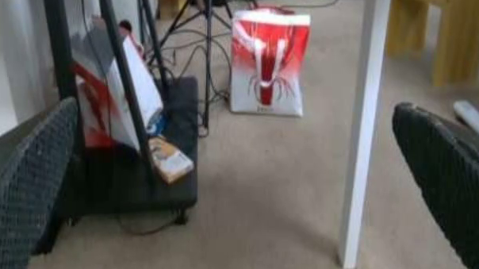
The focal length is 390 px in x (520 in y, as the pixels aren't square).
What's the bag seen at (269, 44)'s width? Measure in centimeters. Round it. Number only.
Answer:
26
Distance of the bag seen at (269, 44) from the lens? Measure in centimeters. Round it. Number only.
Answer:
144
